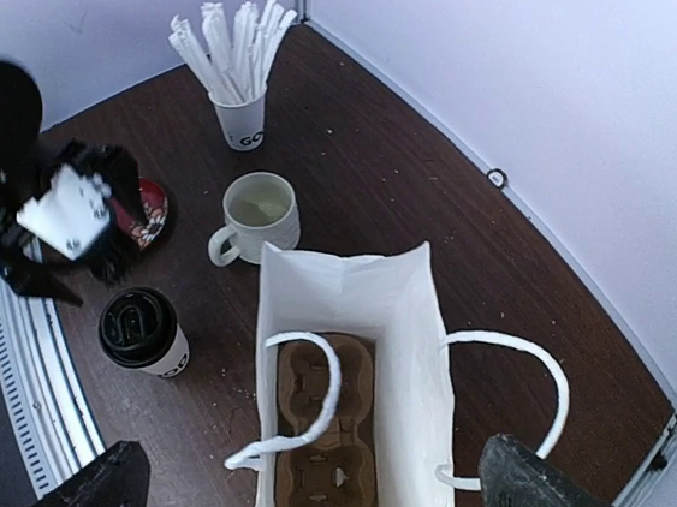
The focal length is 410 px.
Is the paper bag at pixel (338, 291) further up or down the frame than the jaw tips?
In the frame, the paper bag at pixel (338, 291) appears further up.
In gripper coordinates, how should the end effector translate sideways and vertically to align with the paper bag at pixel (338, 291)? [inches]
It's 0.8 in to the right and 2.5 in down in the gripper's frame.
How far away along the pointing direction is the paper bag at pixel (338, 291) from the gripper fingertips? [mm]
About 206 mm.
